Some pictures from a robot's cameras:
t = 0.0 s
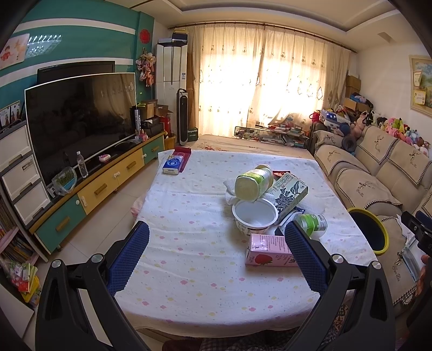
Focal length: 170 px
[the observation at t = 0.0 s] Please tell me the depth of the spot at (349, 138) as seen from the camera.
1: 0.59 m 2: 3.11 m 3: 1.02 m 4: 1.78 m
4
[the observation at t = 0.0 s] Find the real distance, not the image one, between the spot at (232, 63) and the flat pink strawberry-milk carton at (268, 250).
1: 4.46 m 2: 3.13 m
2
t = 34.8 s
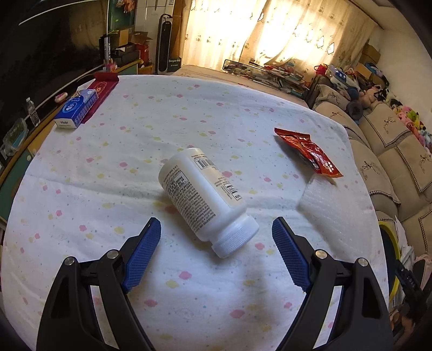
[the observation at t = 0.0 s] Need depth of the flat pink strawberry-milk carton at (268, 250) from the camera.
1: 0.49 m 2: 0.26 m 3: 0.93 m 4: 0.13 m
2
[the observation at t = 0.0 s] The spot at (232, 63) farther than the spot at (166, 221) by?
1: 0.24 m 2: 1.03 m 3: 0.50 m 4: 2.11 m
4
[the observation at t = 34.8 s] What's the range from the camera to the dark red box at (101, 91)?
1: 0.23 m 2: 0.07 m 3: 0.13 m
1
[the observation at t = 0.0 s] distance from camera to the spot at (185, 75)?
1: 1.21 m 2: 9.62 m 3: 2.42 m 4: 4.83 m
3
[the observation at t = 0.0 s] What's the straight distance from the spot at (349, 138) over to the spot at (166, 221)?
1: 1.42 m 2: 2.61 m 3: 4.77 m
2
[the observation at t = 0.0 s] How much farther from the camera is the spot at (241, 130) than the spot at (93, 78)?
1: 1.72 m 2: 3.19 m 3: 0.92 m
1
